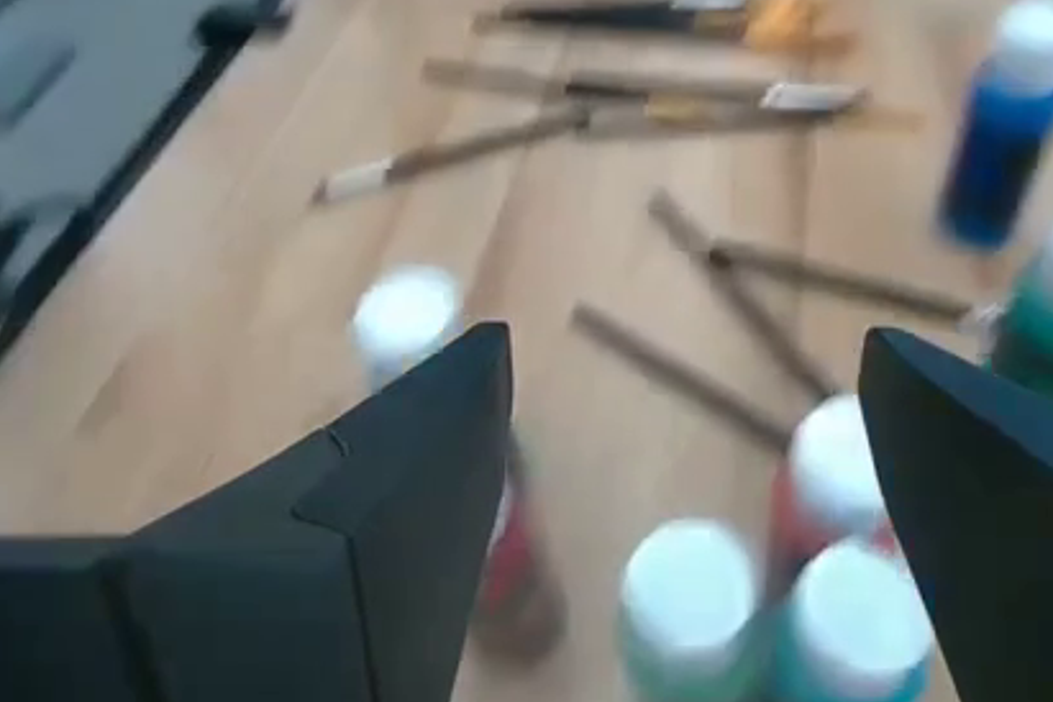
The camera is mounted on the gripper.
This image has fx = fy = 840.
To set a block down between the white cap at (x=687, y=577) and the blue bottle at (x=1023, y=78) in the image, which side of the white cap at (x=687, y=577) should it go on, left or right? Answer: right
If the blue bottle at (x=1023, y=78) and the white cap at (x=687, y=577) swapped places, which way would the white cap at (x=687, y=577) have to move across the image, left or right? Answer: right
